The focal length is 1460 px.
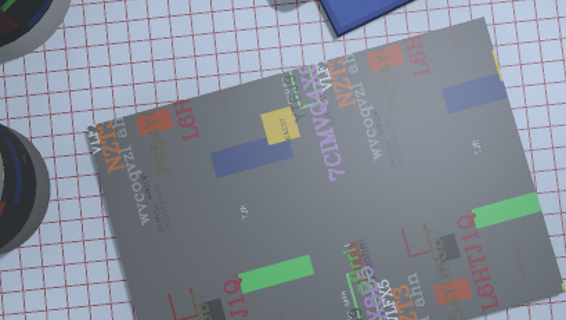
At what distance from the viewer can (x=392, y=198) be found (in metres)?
0.639

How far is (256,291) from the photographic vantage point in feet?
2.087

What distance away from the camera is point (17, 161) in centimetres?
57.1

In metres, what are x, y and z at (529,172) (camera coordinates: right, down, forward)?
(0.107, 0.005, 0.640)

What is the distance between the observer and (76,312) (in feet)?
2.125

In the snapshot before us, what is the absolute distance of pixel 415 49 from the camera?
0.643 m

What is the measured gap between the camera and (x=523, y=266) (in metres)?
0.638

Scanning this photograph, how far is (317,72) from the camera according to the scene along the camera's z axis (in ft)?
2.105

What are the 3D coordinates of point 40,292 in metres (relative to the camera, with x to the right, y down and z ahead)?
(-0.107, 0.059, 0.648)

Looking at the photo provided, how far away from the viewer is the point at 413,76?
642mm

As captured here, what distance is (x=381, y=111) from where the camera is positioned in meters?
0.641

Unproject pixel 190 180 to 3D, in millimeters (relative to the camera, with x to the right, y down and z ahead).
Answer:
(-40, 9, 639)
